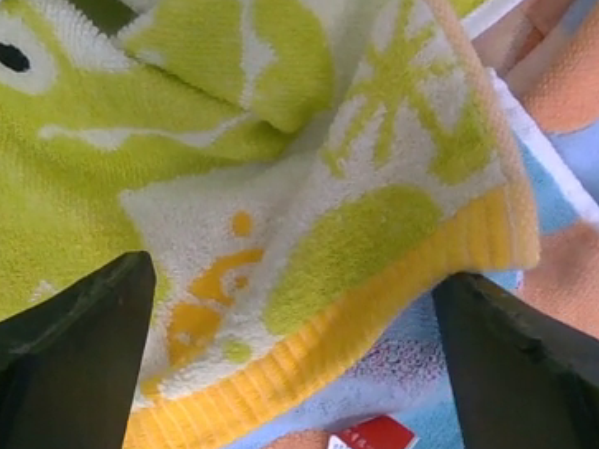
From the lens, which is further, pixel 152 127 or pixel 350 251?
pixel 152 127

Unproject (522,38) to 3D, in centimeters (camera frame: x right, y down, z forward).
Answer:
(6.8, -5.7, 19.4)

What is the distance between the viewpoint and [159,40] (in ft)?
0.548

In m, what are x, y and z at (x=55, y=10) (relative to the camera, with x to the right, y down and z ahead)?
(-0.064, -0.056, 0.165)

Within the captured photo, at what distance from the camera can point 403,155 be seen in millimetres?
150

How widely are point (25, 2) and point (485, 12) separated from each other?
0.129 metres

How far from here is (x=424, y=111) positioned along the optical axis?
145 millimetres

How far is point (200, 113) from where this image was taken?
0.182 metres

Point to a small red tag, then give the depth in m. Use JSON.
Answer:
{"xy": [368, 446], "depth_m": 0.213}

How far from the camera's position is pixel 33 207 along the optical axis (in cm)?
19.7

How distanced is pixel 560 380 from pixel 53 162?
0.160m

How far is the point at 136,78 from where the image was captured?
0.171 meters

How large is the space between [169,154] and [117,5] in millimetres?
45

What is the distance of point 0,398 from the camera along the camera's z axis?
0.074 meters

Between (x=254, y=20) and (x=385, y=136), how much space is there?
0.162 ft

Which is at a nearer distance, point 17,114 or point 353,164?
point 353,164

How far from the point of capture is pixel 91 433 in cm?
10.6
